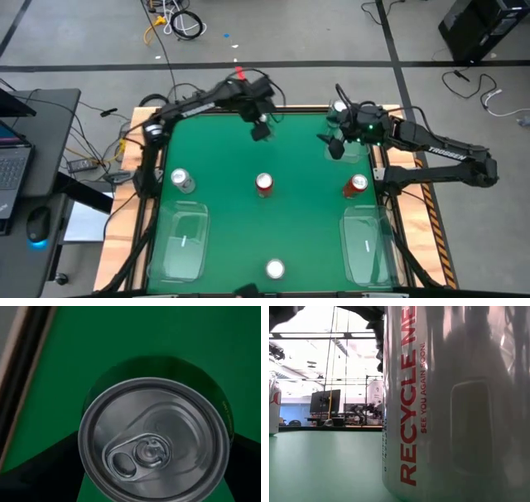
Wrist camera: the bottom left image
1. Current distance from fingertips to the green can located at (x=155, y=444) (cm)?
2.8
